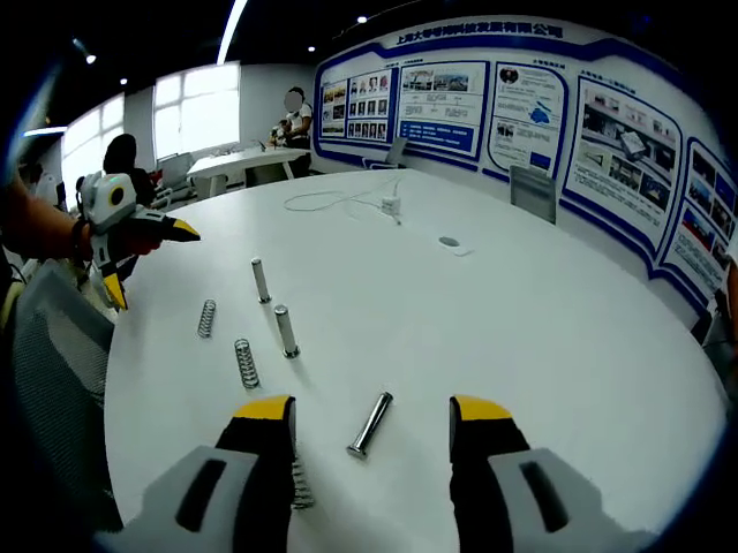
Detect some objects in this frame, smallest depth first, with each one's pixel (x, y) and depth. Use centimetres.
metal pin: [358, 448], 14.1 cm
metal spring: [249, 377], 19.0 cm
metal pin: [291, 349], 21.6 cm
metal spring: [204, 327], 22.6 cm
metal pin: [264, 297], 27.6 cm
white power adapter: [390, 206], 52.0 cm
gray mesh chair: [533, 191], 114.7 cm
white table: [213, 167], 153.3 cm
gray mesh chair: [392, 160], 245.7 cm

